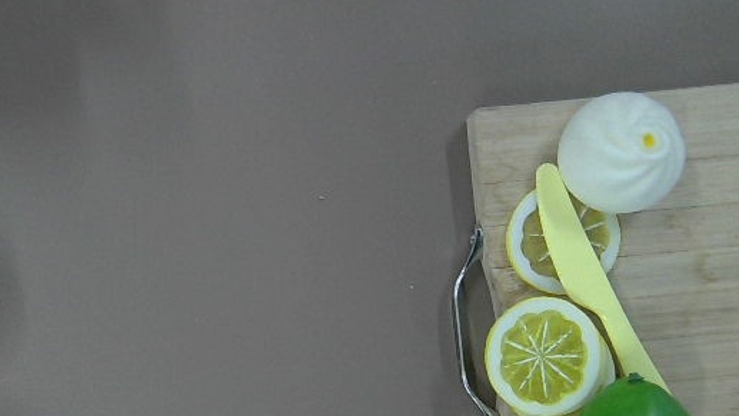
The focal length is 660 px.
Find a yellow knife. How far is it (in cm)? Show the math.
Pixel: (578, 266)
Edge pixels: (568, 294), (605, 276)
Size in the image = √((605 - 568)² + (294 - 276)²) = 41 px
True size ≈ 2.1 cm
Distance from the camera = focal length · true size / size in the image = 660 · 2.1 / 41 = 33.8 cm
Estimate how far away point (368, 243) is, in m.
0.364
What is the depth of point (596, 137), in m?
0.316
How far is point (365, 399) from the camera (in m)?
0.362
